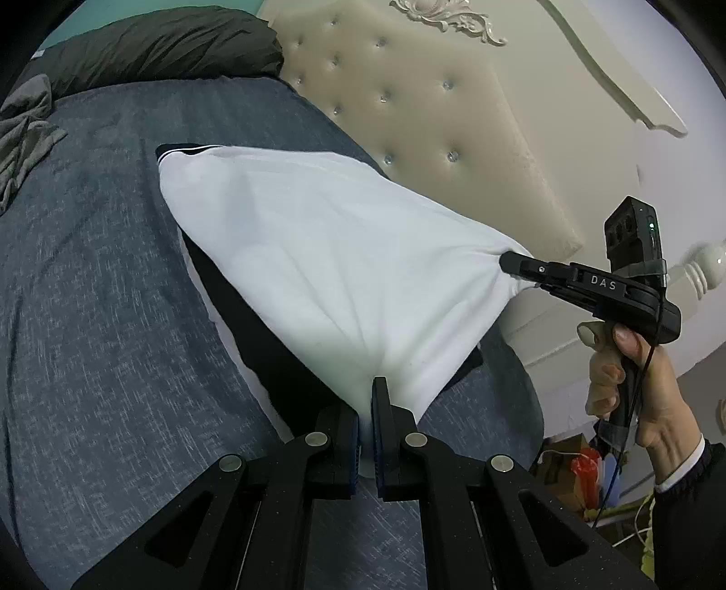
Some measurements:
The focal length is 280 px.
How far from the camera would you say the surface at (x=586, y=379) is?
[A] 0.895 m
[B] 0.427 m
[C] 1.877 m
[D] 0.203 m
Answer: B
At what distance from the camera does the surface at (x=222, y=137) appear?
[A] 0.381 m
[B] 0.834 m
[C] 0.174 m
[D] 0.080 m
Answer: A
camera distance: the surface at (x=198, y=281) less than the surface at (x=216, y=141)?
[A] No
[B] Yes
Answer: B
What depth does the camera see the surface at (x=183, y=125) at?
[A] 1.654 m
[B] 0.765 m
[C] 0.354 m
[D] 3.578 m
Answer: C
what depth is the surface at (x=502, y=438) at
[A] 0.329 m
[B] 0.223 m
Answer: A
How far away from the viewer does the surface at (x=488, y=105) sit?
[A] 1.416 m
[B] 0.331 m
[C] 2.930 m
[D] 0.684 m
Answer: B
